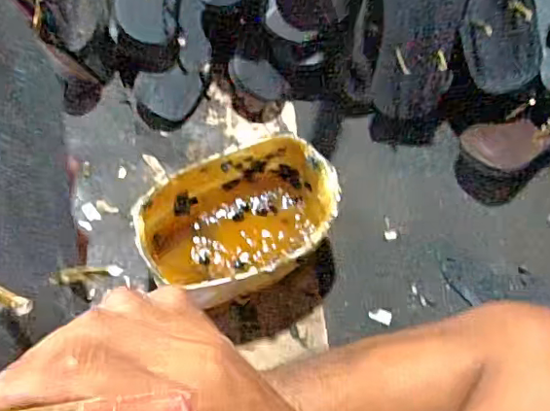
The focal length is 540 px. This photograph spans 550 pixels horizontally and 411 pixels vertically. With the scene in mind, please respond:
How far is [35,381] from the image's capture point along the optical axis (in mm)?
177

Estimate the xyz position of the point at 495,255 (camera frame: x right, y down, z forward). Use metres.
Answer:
(0.247, 0.058, 0.639)

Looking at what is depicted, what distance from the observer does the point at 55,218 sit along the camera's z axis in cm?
27.2

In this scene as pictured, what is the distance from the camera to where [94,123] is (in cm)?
64.3

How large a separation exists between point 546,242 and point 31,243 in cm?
57.3

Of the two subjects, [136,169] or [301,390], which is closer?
[301,390]

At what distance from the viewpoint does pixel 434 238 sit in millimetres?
645

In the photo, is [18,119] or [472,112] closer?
[18,119]

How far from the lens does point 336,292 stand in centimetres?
61.6

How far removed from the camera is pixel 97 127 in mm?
643

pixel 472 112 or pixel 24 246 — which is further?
pixel 472 112

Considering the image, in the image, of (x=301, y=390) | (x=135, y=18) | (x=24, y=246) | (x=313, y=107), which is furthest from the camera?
(x=313, y=107)

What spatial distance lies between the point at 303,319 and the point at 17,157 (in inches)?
15.72

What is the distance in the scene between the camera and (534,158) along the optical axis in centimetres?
65.4

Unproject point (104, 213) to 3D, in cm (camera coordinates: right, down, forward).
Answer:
(-20.3, 1.0, 61.8)

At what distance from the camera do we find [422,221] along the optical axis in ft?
2.131

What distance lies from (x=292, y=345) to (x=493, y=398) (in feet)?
0.779

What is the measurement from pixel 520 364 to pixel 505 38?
0.367 meters

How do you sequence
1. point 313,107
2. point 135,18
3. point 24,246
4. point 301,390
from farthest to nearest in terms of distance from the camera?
point 313,107 → point 135,18 → point 301,390 → point 24,246

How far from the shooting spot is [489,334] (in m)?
0.413

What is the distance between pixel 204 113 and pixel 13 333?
17.93 inches

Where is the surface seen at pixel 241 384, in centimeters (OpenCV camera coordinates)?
(-1.4, 7.2, 21.3)

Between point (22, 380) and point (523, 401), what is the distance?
33.8 cm
